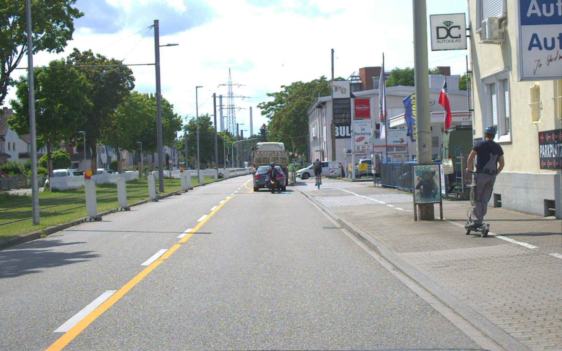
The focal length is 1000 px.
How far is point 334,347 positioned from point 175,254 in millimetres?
9224

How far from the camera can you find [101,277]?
1333 cm

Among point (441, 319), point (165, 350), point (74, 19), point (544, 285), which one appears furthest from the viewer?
point (74, 19)

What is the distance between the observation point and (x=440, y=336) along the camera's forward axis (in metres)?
8.54

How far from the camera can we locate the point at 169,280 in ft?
42.0

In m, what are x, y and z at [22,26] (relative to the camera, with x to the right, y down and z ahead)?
(-13.64, -7.69, 53.23)

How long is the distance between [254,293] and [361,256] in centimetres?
513

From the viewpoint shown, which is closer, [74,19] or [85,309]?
[85,309]

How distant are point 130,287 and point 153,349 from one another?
3.99m

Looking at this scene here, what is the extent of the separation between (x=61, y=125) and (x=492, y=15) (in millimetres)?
49502

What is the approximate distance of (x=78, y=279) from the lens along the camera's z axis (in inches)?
522

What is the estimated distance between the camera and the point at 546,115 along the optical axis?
72.9 feet

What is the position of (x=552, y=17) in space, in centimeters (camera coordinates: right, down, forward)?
(490, -276, 1800)

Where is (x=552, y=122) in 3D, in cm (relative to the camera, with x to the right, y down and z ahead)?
(580, -105, 2129)

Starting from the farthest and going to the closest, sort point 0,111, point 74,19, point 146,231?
1. point 74,19
2. point 0,111
3. point 146,231

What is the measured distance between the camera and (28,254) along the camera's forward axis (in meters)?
18.2

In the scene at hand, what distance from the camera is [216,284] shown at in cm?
1240

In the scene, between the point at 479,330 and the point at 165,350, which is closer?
the point at 165,350

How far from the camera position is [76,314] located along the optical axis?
9862mm

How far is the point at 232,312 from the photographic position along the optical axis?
390 inches

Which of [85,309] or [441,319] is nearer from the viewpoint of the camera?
[441,319]

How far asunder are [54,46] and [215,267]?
44546 mm

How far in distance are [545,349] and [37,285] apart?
7.24 m
